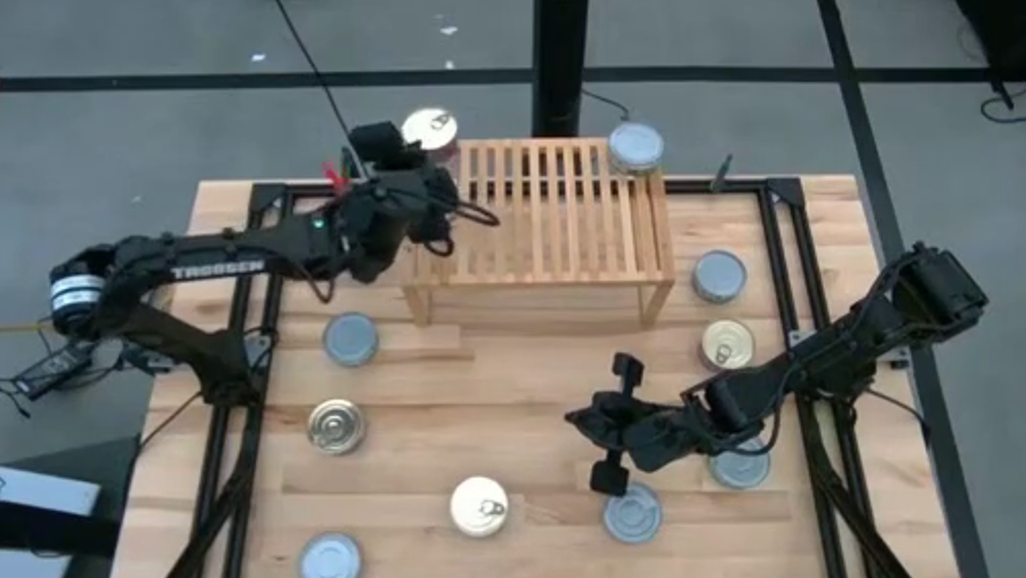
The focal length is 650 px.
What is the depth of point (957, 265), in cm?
67.8
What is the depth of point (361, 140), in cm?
78.1
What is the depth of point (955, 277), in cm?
66.9
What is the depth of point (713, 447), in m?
0.74
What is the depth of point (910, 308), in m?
0.72
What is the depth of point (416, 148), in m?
0.87
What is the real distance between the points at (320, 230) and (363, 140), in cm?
12.6
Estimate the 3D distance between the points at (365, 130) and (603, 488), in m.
0.53
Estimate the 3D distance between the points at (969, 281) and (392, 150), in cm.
64.8
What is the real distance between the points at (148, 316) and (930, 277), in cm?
87.5
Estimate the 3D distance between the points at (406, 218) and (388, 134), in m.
0.12
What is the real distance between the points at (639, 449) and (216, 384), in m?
0.59
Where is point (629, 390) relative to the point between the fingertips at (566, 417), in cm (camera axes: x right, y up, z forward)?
8.2, 4.5, -4.5
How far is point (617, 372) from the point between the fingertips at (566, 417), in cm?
11.1
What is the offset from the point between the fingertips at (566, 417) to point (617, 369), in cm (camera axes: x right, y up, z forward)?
6.4, 7.4, -5.4
